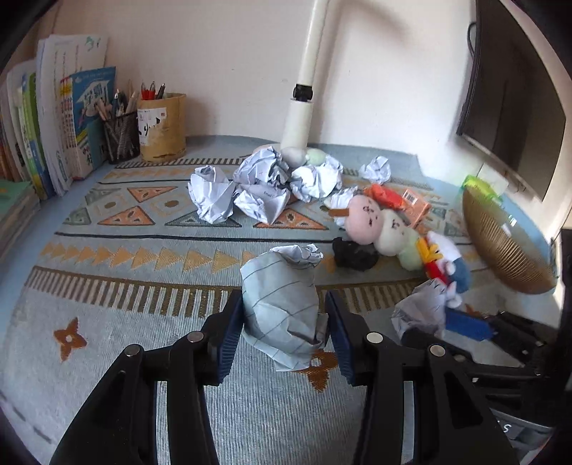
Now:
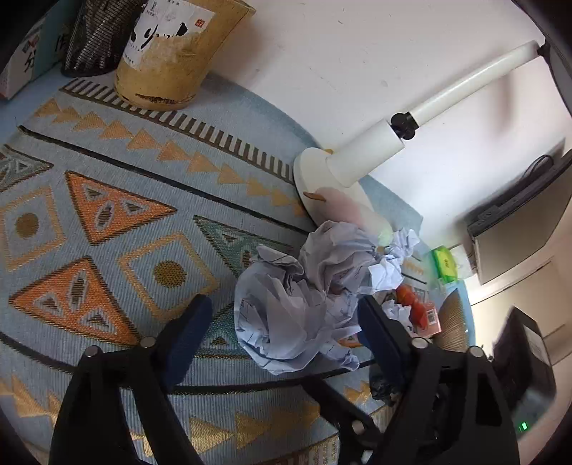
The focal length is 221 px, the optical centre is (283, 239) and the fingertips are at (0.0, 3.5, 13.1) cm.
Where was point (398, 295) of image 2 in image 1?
[374, 197]
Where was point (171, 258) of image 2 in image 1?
[173, 199]
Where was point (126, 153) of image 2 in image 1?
[153, 177]
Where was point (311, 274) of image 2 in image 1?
[237, 179]
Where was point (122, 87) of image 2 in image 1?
[146, 157]
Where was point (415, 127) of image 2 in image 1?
[309, 88]
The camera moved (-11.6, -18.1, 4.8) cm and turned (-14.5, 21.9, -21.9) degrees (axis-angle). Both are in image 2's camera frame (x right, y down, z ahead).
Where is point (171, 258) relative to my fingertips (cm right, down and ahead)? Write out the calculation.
Same point in image 1: (173, 199)
Lens distortion: too large to triangulate
Depth ≈ 11.7 cm
Right of the camera ≈ -6.6 cm
Down from the camera ≈ 1.1 cm
Offset = (right, down, depth) − fingertips = (-6.6, 1.1, 11.7) − (0.0, 3.5, 13.1) = (-6.6, -2.4, -1.4) cm
Would the fingertips close on that exact spot? no
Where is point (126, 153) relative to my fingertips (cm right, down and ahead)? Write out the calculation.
Same point in image 1: (153, 177)
Lens distortion: too large to triangulate
Depth ≈ 11.8 cm
Right of the camera ≈ -11.2 cm
Down from the camera ≈ -6.1 cm
Offset = (right, down, depth) − fingertips = (-11.2, -6.1, 11.8) − (0.0, 3.5, 13.1) = (-11.2, -9.6, -1.3) cm
Would the fingertips close on that exact spot? no
